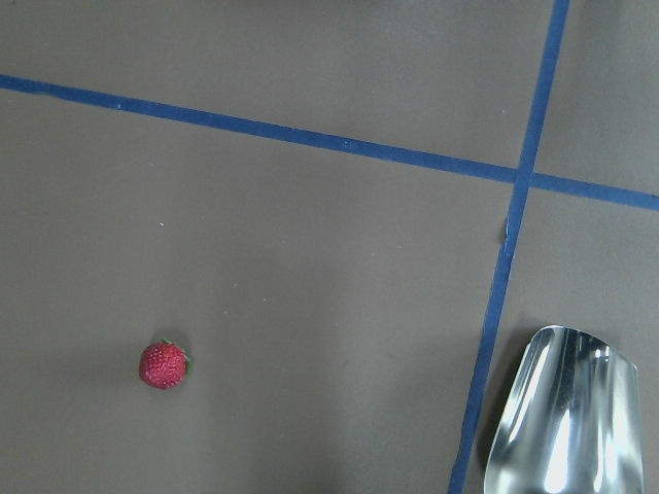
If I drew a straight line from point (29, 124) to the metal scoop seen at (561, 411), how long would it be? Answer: Around 417 millimetres
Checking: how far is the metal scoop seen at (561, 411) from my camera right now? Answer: Around 306 millimetres
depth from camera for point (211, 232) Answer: Around 336 millimetres
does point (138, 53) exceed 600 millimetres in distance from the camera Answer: No
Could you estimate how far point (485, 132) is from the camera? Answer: Around 321 millimetres
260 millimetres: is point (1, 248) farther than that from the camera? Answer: Yes
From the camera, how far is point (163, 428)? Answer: Around 344 millimetres
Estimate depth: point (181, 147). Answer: Around 336 millimetres
